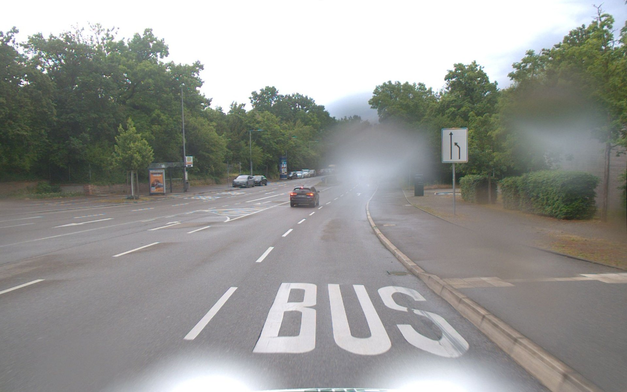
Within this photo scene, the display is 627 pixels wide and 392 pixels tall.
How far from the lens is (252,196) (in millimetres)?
51965

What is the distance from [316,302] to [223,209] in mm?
26779

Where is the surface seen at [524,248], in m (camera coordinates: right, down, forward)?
(5.09, 1.30, 13.00)

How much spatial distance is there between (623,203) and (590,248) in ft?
15.9

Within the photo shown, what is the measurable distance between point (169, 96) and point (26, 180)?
15820 millimetres

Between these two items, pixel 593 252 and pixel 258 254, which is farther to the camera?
pixel 258 254

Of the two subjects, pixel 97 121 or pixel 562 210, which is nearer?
pixel 562 210

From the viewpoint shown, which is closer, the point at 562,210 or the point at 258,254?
the point at 258,254

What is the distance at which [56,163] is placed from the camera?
147 ft

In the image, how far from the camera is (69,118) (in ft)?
149

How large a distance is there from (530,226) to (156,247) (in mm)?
12707

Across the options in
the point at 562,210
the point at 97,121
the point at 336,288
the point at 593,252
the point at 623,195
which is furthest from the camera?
the point at 97,121

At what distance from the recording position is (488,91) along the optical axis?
6780 centimetres

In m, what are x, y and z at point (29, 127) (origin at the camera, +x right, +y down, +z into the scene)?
(-22.20, -4.80, 40.46)

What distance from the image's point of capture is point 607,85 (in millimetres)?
18669

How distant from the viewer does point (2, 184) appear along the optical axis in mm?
40700

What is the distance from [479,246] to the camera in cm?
1399

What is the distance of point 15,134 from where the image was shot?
124ft

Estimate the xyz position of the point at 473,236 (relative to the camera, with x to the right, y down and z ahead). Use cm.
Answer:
(492, 131, 1681)

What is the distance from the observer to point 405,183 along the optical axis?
2958 inches

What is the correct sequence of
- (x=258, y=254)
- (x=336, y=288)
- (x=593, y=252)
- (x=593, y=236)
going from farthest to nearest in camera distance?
(x=593, y=236) → (x=258, y=254) → (x=593, y=252) → (x=336, y=288)

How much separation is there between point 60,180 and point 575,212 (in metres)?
42.2

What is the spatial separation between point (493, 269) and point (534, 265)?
100cm
